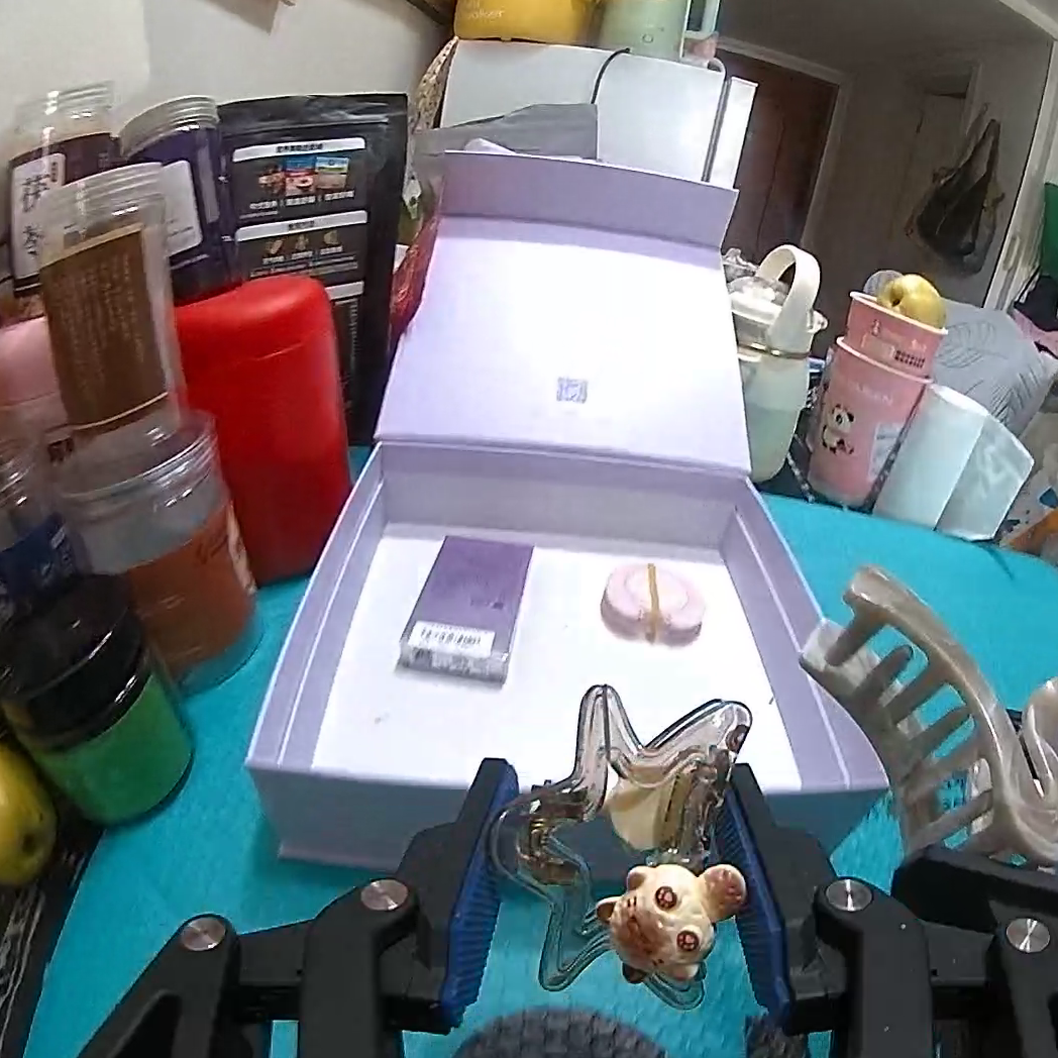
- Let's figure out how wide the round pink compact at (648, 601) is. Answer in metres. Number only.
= 0.053
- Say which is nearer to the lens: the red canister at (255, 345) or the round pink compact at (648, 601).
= red canister
